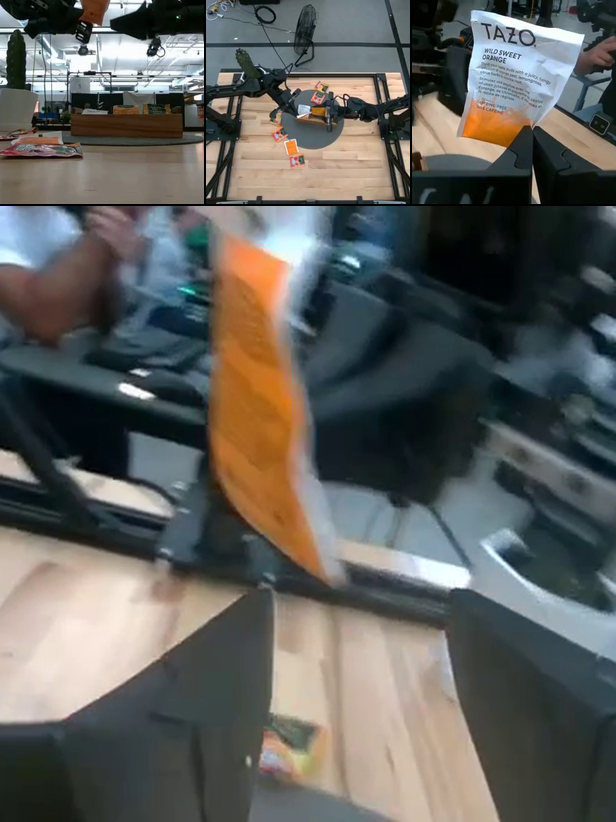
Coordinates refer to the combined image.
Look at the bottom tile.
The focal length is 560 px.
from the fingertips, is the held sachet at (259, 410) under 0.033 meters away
No
